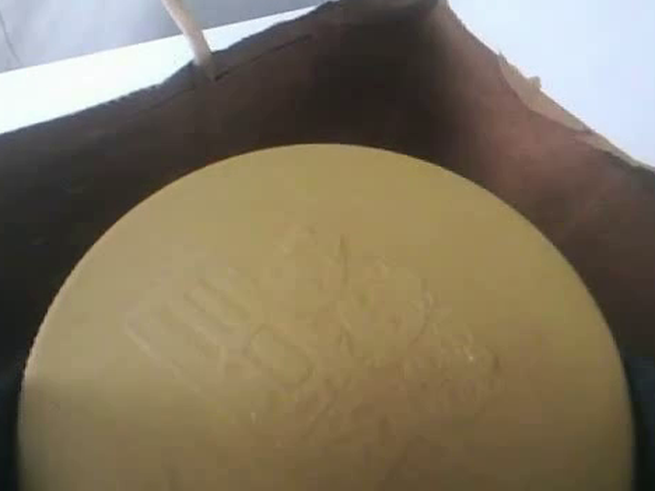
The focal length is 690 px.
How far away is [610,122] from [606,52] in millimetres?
80

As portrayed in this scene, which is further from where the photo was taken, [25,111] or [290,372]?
[25,111]

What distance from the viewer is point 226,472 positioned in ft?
0.264

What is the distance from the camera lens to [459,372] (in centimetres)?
8.7

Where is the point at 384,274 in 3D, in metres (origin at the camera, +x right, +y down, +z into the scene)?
(0.007, 0.004, 0.091)

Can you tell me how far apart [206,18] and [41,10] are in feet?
0.468

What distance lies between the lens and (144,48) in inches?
21.20

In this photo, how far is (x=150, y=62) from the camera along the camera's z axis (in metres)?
0.531

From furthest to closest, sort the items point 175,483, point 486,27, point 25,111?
point 486,27
point 25,111
point 175,483

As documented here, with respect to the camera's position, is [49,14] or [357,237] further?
[49,14]

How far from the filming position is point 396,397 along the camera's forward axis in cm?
8.5

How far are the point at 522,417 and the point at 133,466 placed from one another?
0.046 meters

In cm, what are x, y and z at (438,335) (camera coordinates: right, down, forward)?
(1.4, 1.1, 8.8)

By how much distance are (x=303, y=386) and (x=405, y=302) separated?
0.017 metres

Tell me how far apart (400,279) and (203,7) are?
1.939 ft

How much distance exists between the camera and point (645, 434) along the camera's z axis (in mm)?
105

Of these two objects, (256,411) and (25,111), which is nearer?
(256,411)

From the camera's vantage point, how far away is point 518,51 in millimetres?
566

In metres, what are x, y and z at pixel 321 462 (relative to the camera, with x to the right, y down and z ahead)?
(-0.001, 0.025, 0.081)

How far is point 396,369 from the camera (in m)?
0.086

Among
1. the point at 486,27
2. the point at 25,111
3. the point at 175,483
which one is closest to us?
the point at 175,483

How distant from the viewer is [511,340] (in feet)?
0.293

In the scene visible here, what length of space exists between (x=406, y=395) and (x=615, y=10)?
24.19 inches
